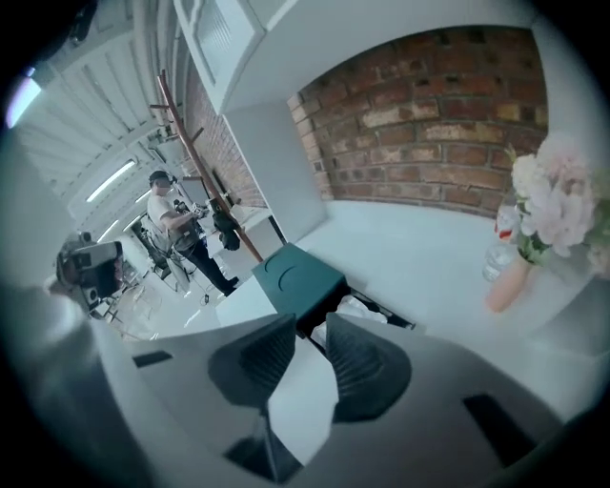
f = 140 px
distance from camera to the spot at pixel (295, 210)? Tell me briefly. Maybe 0.546 metres.
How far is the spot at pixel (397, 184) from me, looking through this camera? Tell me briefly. Somewhere near 0.415 metres.
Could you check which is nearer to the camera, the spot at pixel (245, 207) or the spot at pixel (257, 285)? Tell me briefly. The spot at pixel (257, 285), by the look of it.
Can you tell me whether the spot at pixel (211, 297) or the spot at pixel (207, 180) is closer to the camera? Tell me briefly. Going with the spot at pixel (207, 180).
